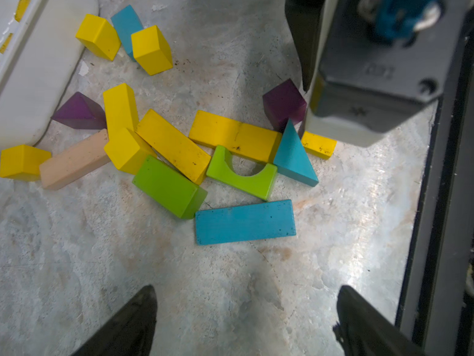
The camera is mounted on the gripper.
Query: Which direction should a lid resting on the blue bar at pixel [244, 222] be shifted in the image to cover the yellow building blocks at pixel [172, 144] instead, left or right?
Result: left
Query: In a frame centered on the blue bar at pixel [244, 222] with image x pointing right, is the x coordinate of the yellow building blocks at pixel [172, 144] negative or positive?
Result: negative
